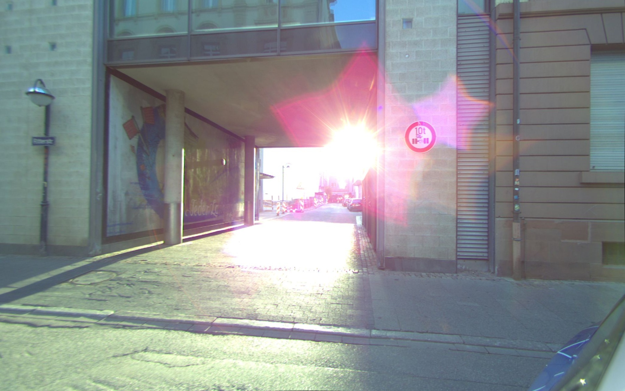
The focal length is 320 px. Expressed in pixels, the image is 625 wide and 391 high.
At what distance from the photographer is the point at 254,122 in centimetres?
1316

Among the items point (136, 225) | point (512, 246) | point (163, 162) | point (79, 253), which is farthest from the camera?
point (163, 162)

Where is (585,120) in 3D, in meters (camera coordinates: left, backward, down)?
(-4.87, -5.68, -1.21)

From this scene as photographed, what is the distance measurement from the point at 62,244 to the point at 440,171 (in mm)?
8198

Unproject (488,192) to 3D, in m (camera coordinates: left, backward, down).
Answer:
(-3.41, -6.11, 0.02)

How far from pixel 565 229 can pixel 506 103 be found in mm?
2367

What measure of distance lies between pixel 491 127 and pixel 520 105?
584 mm

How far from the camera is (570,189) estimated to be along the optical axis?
5.69 m

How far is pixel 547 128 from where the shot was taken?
225 inches

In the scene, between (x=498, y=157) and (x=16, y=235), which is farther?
(x=16, y=235)

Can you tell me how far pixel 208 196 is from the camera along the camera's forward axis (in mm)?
12582

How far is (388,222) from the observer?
6.17 m

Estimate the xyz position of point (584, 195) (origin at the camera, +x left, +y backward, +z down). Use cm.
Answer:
(-483, -566, 7)

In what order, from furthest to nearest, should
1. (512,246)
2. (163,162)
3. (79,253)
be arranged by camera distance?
1. (163,162)
2. (79,253)
3. (512,246)

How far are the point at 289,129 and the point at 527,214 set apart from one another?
409 inches

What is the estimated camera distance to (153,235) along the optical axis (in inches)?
363

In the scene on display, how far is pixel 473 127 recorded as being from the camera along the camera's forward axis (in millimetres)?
6205

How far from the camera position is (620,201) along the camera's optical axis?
18.2ft

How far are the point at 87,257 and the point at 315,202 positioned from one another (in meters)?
40.7

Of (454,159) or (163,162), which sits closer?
(454,159)

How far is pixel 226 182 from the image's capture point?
14.4 metres

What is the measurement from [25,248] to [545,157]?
10.9m

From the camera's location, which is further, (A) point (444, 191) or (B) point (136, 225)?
(B) point (136, 225)
